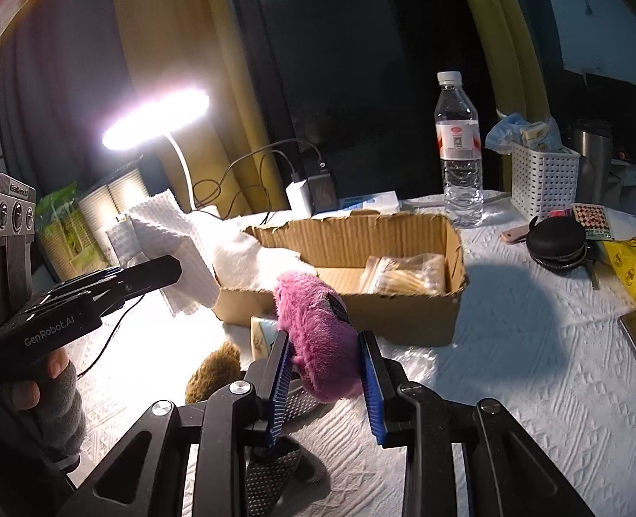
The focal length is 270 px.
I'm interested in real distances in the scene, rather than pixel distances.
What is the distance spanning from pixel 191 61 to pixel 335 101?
0.455 m

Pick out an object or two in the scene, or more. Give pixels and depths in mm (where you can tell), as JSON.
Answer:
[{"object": "white basket", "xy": [544, 180], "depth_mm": 267}, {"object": "packet", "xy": [402, 275], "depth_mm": 241}, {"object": "water bottle", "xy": [458, 158]}, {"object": "pink fluffy toy", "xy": [320, 335], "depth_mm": 104}, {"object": "black round case", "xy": [555, 245]}, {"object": "box", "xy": [415, 318], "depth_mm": 187}]

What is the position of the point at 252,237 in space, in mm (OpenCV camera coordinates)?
(-84, -28, 337)

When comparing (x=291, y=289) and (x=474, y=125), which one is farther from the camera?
(x=474, y=125)

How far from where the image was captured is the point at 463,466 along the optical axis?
0.371 ft

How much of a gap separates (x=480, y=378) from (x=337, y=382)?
0.146 meters

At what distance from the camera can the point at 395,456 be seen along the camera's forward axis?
140 millimetres

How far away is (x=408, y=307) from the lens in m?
0.181

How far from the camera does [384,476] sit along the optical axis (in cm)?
12.9

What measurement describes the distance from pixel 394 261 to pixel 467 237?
0.142 meters

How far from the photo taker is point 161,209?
0.161 m

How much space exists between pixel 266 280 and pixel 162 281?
164mm

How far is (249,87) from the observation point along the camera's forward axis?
52.0 cm

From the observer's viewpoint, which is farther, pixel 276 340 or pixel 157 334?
pixel 157 334

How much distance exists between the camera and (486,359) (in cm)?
17.9

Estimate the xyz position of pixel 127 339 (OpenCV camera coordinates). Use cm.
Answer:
(-28.7, 11.7, 31.1)

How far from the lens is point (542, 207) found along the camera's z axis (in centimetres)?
28.8

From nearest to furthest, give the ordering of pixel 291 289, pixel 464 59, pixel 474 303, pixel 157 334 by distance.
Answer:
pixel 291 289 → pixel 474 303 → pixel 157 334 → pixel 464 59
